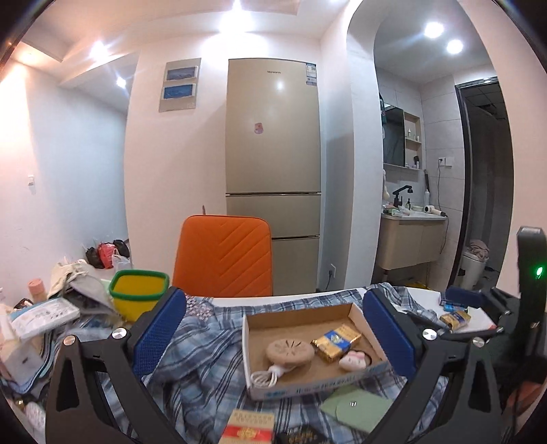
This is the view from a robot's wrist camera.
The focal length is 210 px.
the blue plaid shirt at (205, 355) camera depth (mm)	286
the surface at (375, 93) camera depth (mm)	1122
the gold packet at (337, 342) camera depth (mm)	331
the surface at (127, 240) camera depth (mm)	2817
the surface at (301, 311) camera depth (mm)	409
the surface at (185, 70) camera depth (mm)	1273
